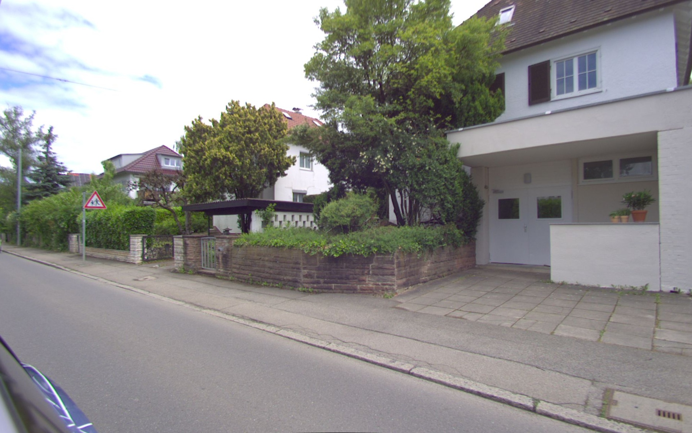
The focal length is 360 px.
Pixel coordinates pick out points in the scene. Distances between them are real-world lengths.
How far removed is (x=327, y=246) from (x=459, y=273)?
361 cm

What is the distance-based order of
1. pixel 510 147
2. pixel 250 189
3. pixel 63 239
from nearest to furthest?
pixel 510 147 < pixel 250 189 < pixel 63 239

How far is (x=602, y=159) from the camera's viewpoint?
908 cm

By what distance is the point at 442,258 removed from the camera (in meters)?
8.79

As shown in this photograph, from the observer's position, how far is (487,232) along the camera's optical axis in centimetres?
1064

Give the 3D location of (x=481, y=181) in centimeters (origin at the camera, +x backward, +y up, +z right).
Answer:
(-1051, 96, 412)

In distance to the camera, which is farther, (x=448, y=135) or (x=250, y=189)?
(x=250, y=189)

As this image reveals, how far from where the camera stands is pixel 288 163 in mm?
19652

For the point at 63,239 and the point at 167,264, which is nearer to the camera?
the point at 167,264

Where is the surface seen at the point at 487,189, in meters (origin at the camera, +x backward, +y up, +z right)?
(-10.72, 0.74, 4.39)

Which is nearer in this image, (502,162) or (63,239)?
(502,162)

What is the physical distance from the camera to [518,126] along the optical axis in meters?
8.32

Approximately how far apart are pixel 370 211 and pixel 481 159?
364 cm

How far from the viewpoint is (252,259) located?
9141mm

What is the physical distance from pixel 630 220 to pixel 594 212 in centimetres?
222

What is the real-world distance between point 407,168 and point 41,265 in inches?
697

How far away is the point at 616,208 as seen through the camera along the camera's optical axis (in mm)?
7204

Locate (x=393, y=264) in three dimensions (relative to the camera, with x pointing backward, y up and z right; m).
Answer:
(-7.30, -0.97, 1.06)

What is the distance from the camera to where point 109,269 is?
535 inches

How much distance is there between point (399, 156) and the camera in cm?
914

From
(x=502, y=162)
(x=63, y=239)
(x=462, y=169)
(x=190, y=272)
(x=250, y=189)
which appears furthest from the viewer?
(x=63, y=239)

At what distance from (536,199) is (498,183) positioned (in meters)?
1.13

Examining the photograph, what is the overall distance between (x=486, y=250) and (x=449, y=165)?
3121 millimetres
